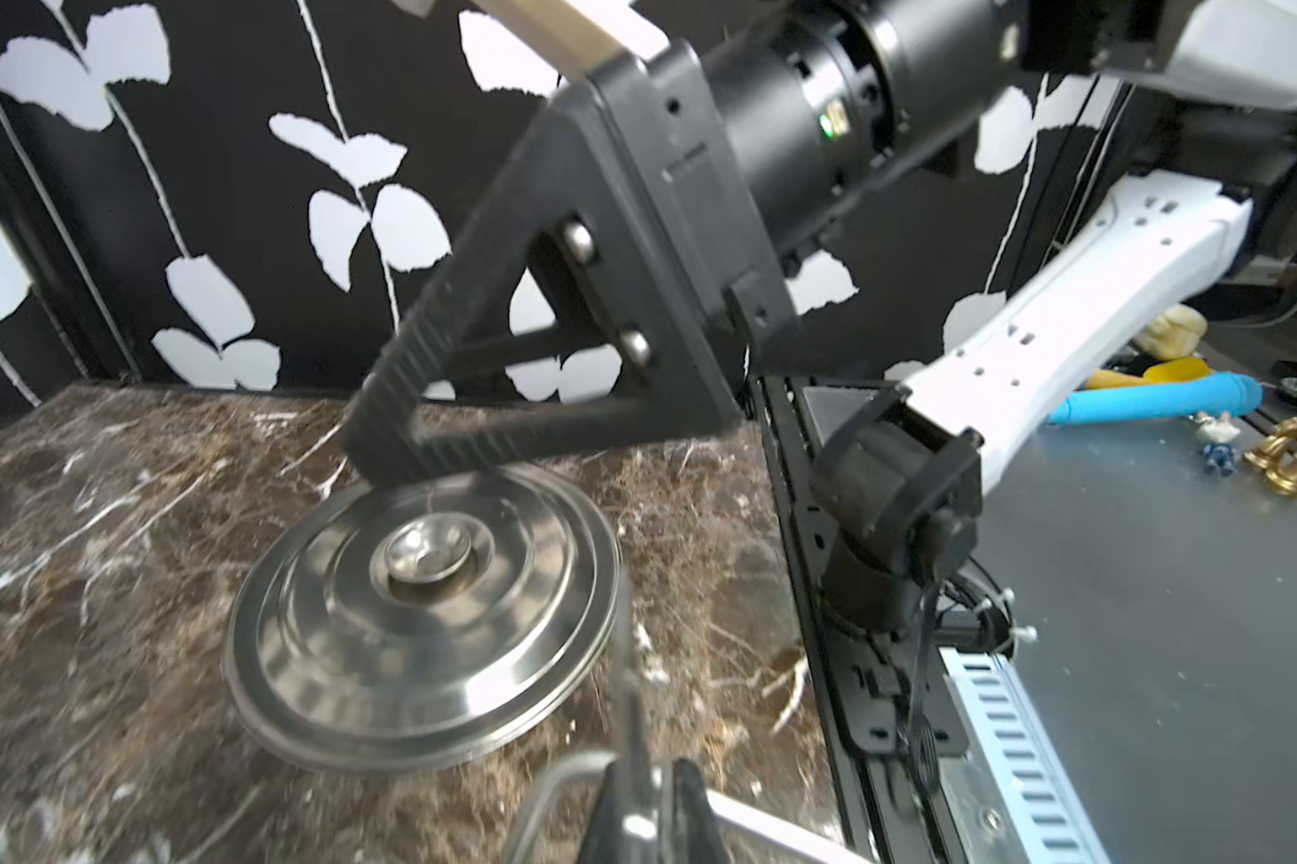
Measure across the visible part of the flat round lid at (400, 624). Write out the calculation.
Physical span ≈ 25.2 cm
Edges: (225, 644), (617, 601)
Span in pixels = √((617 − 225)² + (644 − 601)²) = 394 px
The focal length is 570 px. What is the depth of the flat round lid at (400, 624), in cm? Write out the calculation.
Depth = focal length × physical span ÷ span in pixels = 570 × 25.2 ÷ 394 = 36.5 cm
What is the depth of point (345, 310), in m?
0.620
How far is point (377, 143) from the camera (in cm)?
52.5
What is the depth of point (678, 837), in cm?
7.4
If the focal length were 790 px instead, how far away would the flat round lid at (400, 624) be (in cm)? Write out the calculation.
Depth = focal length × physical span ÷ span in pixels = 790 × 25.2 ÷ 394 = 50.5 cm
